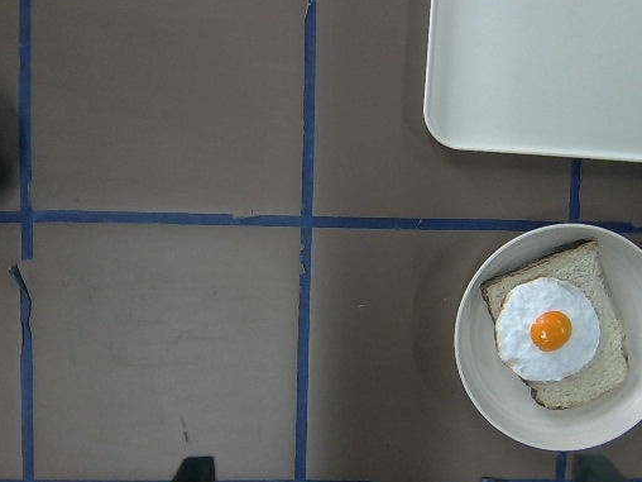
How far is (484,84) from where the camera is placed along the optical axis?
51.5 cm

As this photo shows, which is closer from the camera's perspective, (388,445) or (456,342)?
(456,342)

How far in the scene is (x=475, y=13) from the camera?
0.514m

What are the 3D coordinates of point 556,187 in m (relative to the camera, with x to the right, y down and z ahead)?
(0.212, -0.048, 0.521)

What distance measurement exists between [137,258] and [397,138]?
0.251 metres

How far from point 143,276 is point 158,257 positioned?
0.021m

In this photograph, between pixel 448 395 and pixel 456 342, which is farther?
pixel 448 395

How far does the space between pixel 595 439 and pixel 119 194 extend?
0.469 meters

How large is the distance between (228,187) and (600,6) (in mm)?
365

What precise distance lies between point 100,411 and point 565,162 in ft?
1.540

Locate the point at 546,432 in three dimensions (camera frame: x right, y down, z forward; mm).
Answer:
(201, 170, 510)

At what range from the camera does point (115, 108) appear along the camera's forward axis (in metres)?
0.513

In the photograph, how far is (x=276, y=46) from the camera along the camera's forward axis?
51.4 cm

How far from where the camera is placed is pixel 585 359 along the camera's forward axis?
500 mm

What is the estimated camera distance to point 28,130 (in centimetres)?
51.3

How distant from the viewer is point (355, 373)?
1.716ft

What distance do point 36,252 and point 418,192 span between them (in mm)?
337

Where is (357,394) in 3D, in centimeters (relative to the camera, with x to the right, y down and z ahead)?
(3.3, 13.8, 52.4)

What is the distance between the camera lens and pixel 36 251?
0.516 m

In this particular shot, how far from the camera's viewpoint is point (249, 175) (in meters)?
0.517
